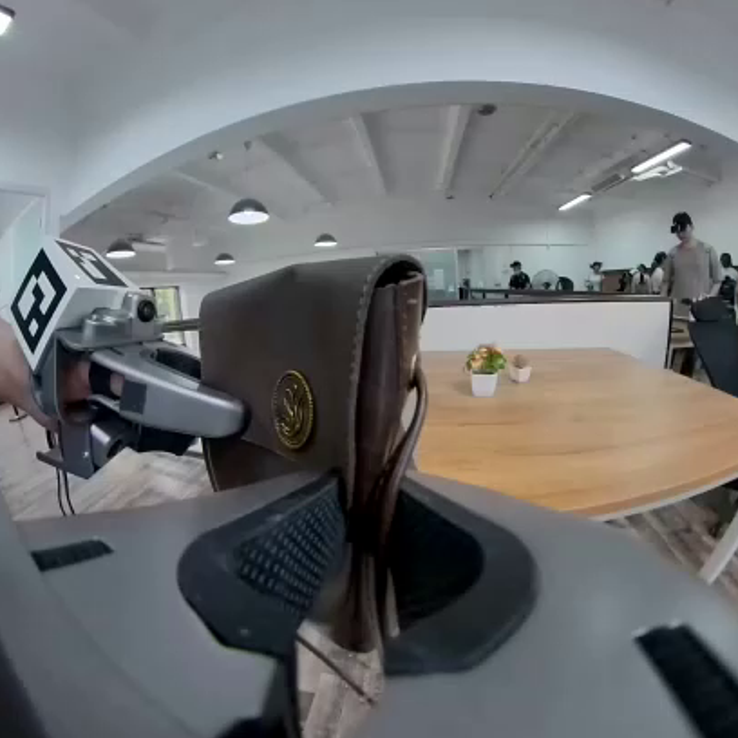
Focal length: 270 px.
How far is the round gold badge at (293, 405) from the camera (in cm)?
11.8
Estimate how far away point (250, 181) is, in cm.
404.8
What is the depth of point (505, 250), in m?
5.824
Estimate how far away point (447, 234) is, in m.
5.773
